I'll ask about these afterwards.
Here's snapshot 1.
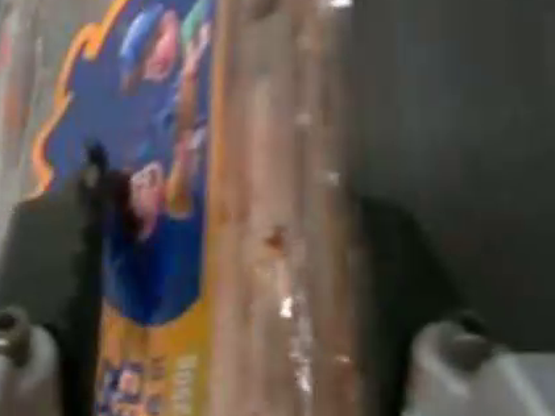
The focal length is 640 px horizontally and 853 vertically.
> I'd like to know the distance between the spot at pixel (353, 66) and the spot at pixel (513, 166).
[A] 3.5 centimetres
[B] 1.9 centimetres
A
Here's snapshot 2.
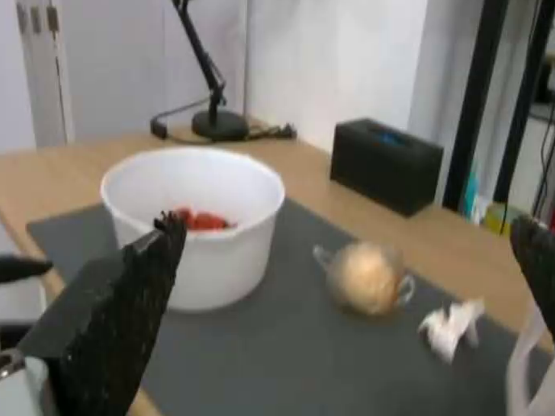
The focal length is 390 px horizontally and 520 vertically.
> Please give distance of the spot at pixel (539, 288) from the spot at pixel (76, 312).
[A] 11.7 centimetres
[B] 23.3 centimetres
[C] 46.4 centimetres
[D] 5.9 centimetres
A
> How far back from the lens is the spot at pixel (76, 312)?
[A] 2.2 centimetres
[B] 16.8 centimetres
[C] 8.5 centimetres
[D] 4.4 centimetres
C
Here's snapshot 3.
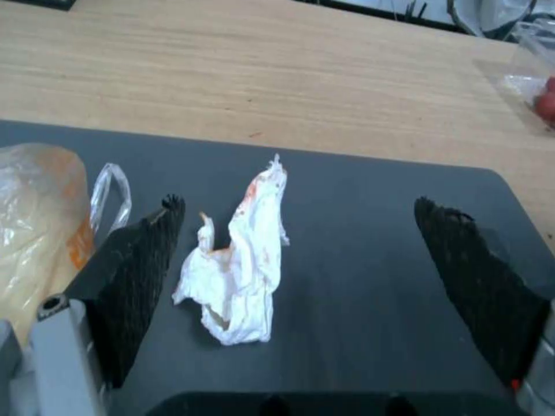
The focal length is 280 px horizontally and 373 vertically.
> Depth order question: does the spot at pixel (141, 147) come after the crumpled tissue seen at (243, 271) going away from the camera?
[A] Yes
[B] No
A
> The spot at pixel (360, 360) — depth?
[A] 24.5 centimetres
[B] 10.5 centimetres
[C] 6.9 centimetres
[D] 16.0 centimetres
D
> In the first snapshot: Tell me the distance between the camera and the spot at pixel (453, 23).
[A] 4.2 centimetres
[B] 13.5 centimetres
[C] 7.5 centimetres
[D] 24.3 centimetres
B
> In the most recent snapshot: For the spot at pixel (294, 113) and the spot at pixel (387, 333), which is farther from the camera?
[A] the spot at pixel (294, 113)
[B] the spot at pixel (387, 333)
A
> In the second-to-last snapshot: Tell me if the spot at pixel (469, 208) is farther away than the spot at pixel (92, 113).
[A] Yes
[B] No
B
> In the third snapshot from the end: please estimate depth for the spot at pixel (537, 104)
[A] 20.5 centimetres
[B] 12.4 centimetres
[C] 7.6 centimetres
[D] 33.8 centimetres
B
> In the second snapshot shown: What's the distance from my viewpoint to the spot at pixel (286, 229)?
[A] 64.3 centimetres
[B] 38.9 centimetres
A
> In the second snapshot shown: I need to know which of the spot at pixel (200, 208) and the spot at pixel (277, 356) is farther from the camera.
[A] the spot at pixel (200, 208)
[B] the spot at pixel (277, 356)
A
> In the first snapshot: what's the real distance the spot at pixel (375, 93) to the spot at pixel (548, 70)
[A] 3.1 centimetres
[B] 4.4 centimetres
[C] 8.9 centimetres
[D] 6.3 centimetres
A
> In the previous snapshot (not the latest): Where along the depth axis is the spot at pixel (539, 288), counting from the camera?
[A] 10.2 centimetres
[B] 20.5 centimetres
A
